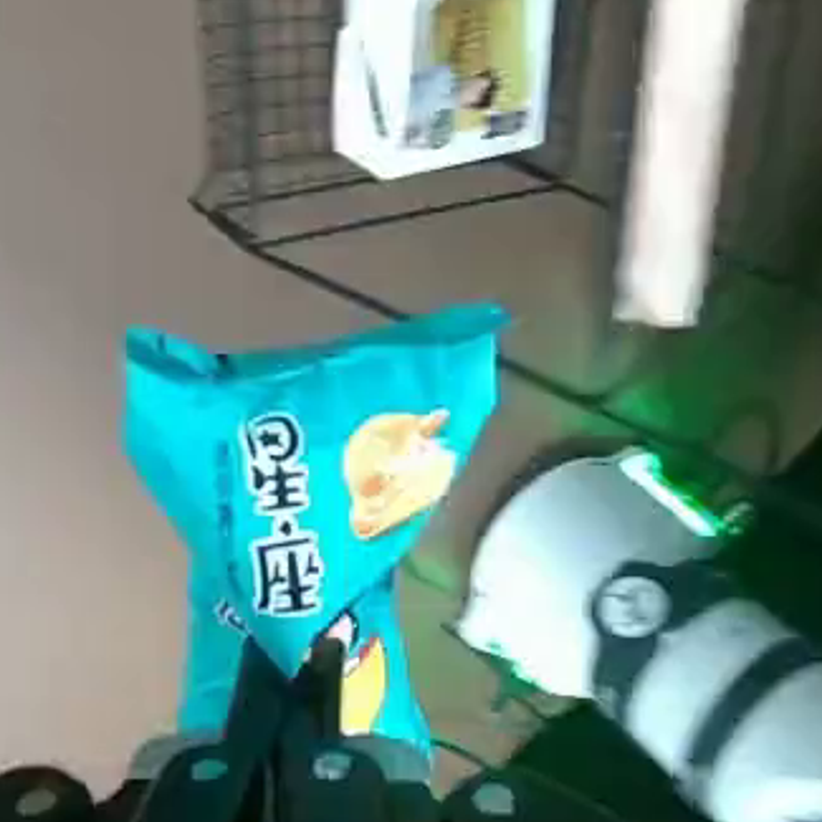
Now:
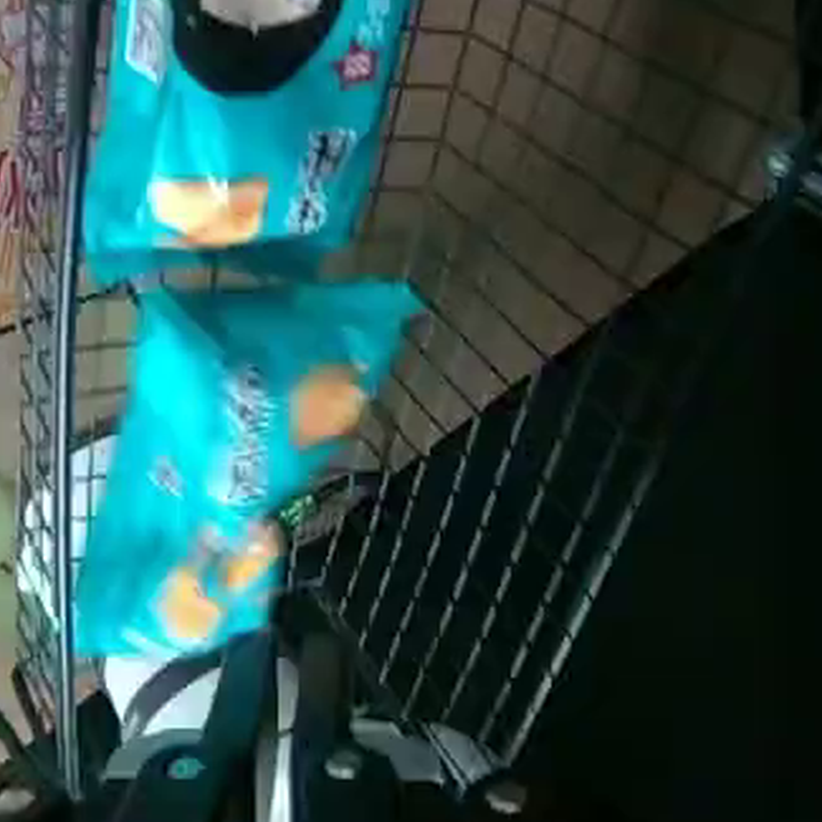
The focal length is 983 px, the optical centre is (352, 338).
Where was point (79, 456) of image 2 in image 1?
[525, 494]
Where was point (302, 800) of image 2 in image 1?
on the gripper
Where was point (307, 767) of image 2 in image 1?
on the gripper
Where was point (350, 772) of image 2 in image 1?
on the gripper
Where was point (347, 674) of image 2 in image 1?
on the gripper
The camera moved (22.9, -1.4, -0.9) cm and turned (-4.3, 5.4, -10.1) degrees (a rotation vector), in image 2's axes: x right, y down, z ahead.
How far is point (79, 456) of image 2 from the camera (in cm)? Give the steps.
In image 1: (525, 494)
Lens distortion: small
Corrected for the turn = (525, 494) rotated by (4.3, -5.4, 10.1) degrees = (407, 437)
Parallax in x = 407 − 79 = 328 px
Pixels from centre = 407 − 352 = 55 px
Depth = (focal length × move right − pixels from centre × move ahead) ÷ parallax = (983 × 22.9 − 55 × (-0.9)) ÷ 328 = (22510.7 − (-49.5)) ÷ 328 = 22560.2 ÷ 328 = 68.8 cm
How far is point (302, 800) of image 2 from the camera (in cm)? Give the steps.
In image 1: it moves with the camera, so can't triangulate
Estimated depth ≈ 10.5 cm
